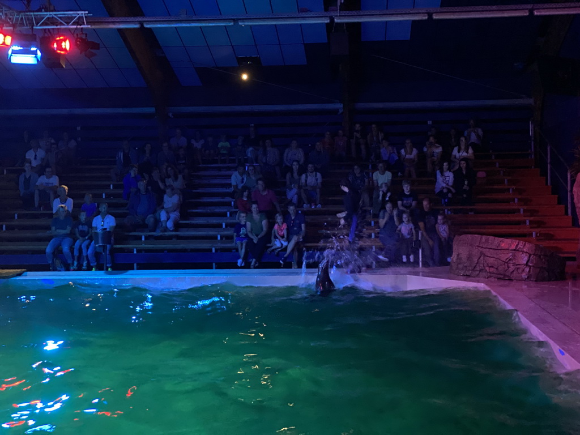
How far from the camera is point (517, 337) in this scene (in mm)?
4363

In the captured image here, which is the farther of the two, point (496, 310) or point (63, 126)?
point (63, 126)

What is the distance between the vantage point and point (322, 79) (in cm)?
1250

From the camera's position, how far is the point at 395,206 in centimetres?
907

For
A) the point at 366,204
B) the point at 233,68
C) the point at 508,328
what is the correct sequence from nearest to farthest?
1. the point at 508,328
2. the point at 366,204
3. the point at 233,68

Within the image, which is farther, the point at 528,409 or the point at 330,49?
the point at 330,49

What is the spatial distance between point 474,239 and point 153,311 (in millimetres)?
4580

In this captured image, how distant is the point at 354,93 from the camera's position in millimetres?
12531

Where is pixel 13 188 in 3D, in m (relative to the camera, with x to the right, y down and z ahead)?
(-6.69, -0.69, 11.52)

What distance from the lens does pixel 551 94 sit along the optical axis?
1113cm

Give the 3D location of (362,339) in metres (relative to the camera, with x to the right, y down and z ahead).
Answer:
(0.72, 1.20, 4.70)

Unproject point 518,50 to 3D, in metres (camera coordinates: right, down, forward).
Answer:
(5.40, -3.96, 11.27)

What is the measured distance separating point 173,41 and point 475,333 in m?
9.65

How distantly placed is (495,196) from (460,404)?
807cm

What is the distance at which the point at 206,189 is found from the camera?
37.2 feet

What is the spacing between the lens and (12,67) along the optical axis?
40.2ft

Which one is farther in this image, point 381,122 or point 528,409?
point 381,122

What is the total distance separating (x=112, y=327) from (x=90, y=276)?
99.6 inches

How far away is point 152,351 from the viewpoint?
4.49m

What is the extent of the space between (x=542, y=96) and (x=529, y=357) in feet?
31.6

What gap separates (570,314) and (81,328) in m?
5.09

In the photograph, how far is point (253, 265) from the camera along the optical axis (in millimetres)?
8633

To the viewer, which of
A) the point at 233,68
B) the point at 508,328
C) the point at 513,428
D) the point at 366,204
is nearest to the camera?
the point at 513,428
